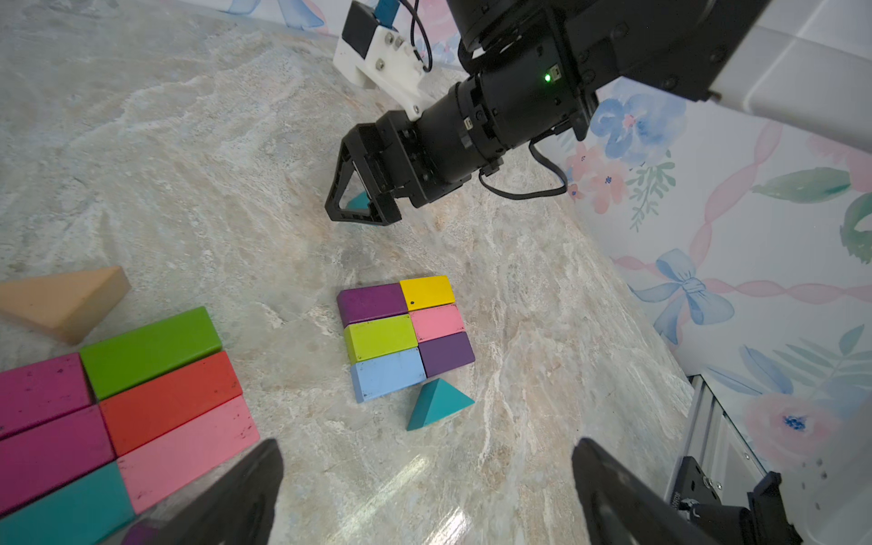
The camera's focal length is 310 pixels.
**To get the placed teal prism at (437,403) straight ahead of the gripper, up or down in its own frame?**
down

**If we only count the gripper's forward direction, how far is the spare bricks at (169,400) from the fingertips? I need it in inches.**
2.6 inches

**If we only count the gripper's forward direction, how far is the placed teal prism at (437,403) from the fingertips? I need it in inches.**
4.6 inches

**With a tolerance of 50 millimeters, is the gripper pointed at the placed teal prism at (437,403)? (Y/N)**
N

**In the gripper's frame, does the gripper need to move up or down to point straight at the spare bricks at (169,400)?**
down

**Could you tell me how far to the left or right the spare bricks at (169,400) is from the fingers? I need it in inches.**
5.9 inches left

